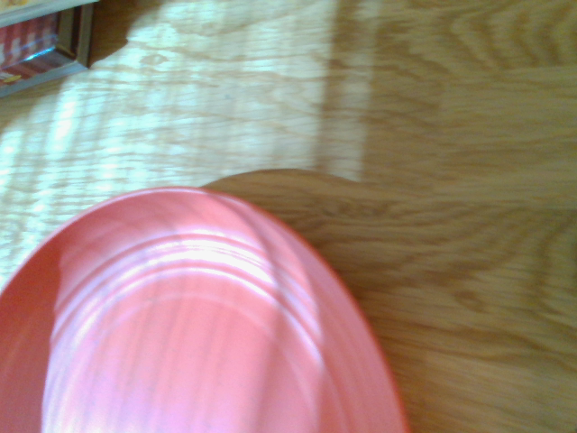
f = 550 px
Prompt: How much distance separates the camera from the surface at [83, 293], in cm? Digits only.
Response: 24.0

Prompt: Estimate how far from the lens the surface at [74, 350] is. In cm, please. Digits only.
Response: 24.0

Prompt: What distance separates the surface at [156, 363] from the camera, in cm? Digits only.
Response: 22.5

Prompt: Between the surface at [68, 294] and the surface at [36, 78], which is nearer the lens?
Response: surface at [68, 294]

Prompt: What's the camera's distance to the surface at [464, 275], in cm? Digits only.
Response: 18.1

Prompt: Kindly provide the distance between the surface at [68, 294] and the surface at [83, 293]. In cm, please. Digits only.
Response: 0.7

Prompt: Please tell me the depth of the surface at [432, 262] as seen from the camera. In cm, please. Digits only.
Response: 18.6

